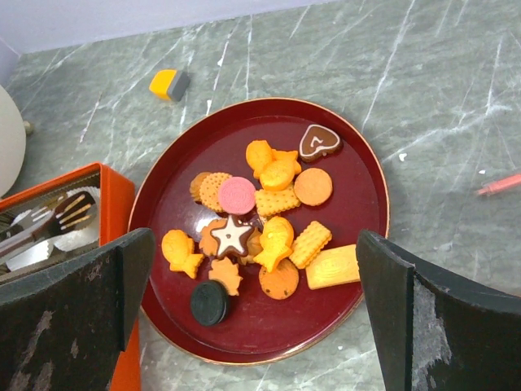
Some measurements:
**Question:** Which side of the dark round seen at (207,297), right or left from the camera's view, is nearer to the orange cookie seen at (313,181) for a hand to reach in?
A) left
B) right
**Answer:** B

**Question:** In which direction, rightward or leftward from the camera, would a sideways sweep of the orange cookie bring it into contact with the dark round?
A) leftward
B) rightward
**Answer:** A

